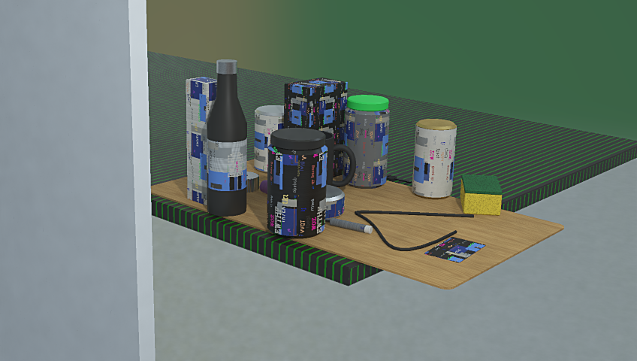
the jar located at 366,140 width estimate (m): 0.07
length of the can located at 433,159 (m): 0.13
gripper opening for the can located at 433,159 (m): 0.07
